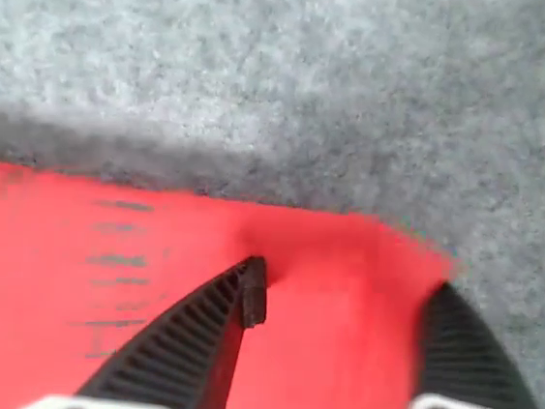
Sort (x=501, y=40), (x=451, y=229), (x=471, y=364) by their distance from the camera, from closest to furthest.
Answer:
(x=471, y=364) → (x=501, y=40) → (x=451, y=229)

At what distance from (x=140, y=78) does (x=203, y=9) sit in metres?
0.026

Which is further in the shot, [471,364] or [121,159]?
[121,159]

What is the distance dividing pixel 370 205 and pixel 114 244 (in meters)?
0.078

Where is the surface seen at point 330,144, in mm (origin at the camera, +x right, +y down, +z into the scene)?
(17, -18, 127)

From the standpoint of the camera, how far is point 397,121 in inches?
4.84

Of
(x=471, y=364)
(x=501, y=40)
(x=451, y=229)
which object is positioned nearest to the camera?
(x=471, y=364)

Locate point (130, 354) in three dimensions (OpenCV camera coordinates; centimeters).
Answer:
(-2.8, 3.0, 9.0)

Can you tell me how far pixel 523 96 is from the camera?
118 mm

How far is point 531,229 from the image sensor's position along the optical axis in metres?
0.131

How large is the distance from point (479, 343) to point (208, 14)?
10.4cm

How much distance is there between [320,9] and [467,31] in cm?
3.9

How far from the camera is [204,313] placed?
10.6 centimetres

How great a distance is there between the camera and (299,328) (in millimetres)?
142

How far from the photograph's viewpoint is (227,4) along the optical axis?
0.377ft

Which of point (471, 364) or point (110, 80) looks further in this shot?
point (110, 80)

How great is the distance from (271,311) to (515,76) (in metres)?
0.099

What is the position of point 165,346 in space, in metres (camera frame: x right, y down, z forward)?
(-0.022, 0.030, 0.093)

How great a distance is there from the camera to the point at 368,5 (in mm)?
113

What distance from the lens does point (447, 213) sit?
5.19 inches

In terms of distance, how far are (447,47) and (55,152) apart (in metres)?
0.115

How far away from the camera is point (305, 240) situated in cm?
13.2

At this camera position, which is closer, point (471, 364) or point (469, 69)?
point (471, 364)
